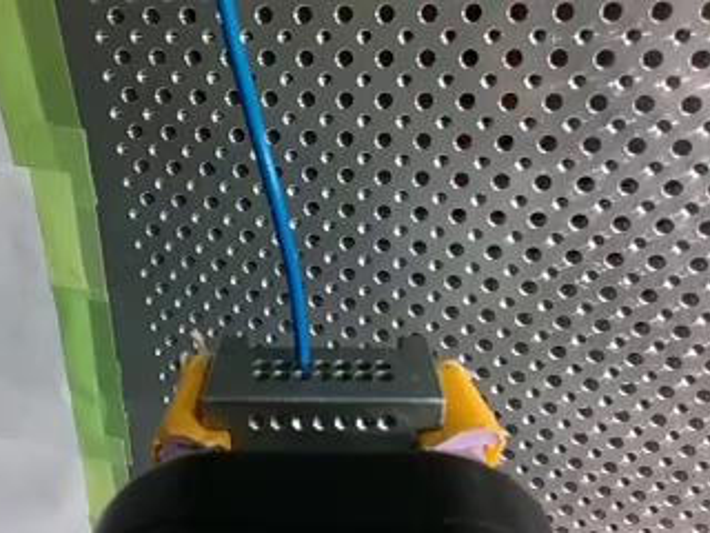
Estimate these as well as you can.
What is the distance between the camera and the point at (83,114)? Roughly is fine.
0.37 meters

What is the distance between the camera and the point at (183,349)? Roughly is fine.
0.44 meters

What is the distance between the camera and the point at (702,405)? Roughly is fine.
0.39 meters

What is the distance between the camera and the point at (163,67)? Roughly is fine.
0.35 meters

